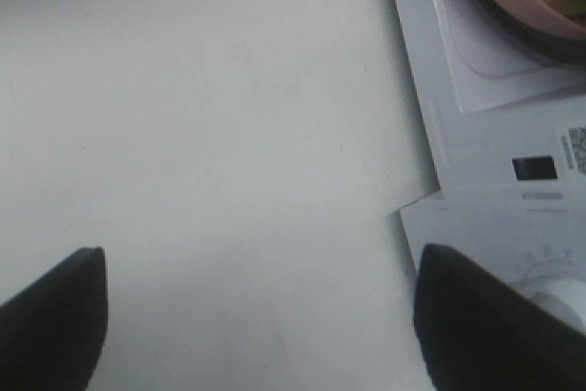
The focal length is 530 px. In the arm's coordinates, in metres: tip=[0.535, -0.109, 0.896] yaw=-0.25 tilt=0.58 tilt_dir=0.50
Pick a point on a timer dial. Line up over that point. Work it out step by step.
Timer dial: pixel (564, 304)
Spot straight below the gripper: (120, 217)
Offset right in the picture ≈ 0.149 m
Offset up in the picture ≈ -0.028 m
Picture right, in the arm's axes = (cos(yaw), sin(yaw)) = (cos(-0.25), sin(-0.25)) = (0.969, -0.247)
Picture up, in the arm's axes = (-sin(yaw), cos(yaw)) = (0.247, 0.969)
Move = offset right · picture right + offset up · picture up = 0.149 · (0.969, -0.247) + (-0.028) · (0.247, 0.969) = (0.137, -0.064) m
New position = tip + move = (0.535, -0.109) + (0.137, -0.064) = (0.672, -0.173) m
Length of the move = √(0.137² + (-0.064)²) = 0.151 m
Lined up before the move (within 0.02 m)? 0.151 ≥ 0.02, so no
